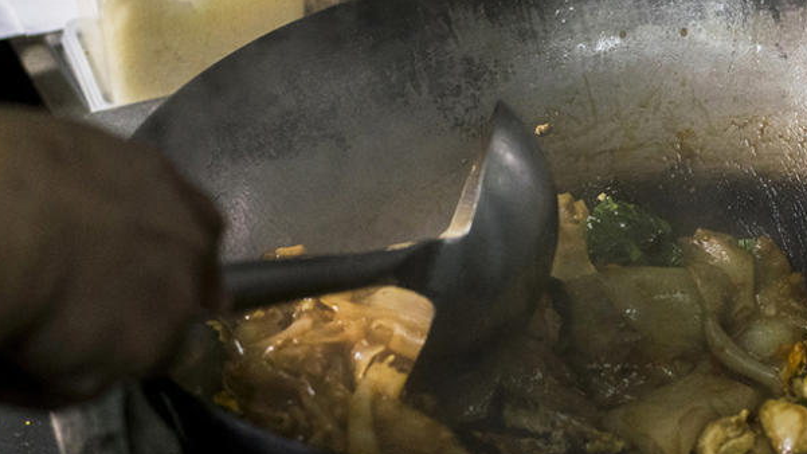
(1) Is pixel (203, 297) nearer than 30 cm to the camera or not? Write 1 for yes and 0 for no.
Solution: 0
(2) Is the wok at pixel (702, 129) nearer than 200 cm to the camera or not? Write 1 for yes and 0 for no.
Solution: 1
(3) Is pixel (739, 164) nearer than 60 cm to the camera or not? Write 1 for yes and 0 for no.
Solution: 0
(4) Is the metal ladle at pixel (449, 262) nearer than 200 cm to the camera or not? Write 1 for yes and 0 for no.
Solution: 1
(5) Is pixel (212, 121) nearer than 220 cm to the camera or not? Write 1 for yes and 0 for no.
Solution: 1
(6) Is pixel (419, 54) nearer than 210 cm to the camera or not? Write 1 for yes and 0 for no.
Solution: 1
